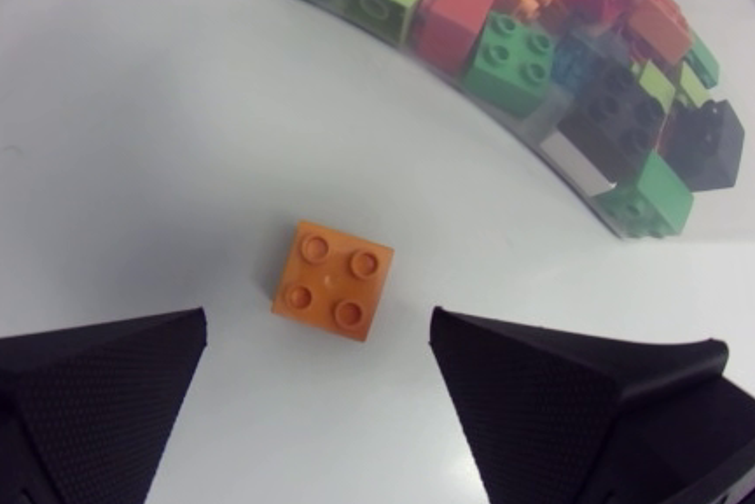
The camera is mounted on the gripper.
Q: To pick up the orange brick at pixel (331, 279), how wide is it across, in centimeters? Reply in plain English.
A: The estimated width of the orange brick at pixel (331, 279) is 3.2 cm.
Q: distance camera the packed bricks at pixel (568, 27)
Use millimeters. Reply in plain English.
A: The depth of the packed bricks at pixel (568, 27) is 80 mm.
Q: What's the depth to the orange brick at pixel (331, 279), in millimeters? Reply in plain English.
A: Relative to the camera, the orange brick at pixel (331, 279) sits at a depth of 123 mm.
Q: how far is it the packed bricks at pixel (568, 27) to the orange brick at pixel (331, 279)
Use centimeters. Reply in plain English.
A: A straight line from the packed bricks at pixel (568, 27) to the orange brick at pixel (331, 279) would be 10.1 cm long.
